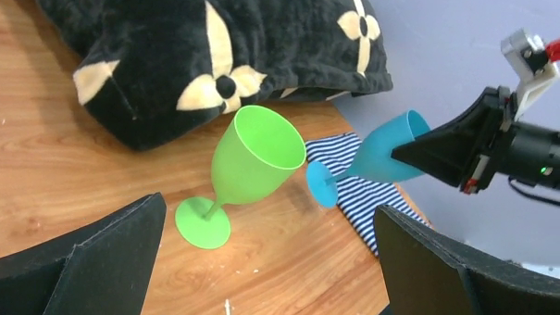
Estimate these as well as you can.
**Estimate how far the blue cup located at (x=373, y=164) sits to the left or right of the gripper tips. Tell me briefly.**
Best guess: 12.6 cm right.

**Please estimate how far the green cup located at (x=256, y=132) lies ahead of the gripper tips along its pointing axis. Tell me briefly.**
Close to 19.6 cm.

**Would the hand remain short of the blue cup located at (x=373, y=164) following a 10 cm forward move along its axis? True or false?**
true

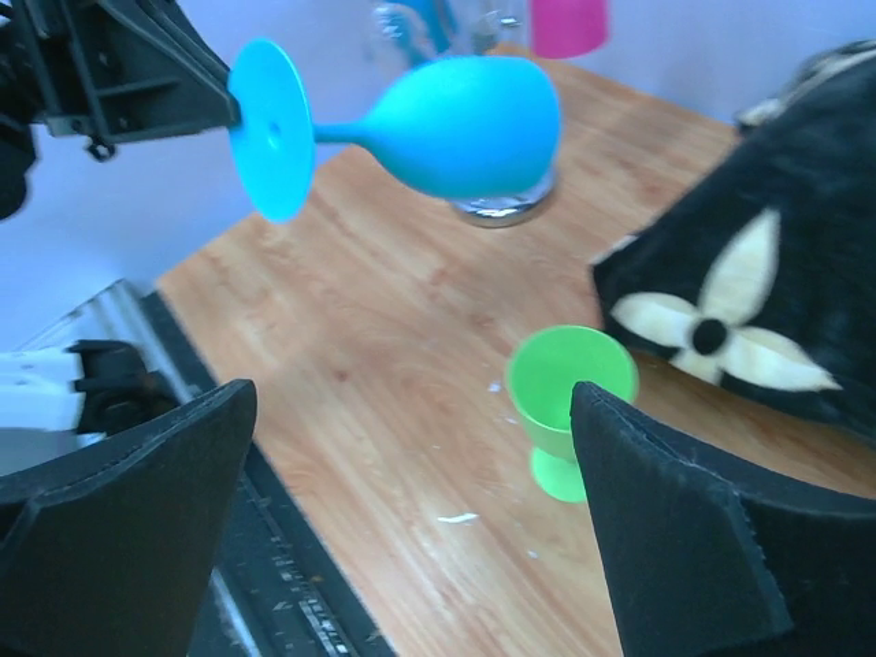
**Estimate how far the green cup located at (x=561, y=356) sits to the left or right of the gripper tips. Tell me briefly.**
Best guess: 10.1 cm right.

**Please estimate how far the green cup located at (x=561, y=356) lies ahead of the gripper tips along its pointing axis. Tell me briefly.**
Close to 15.6 cm.

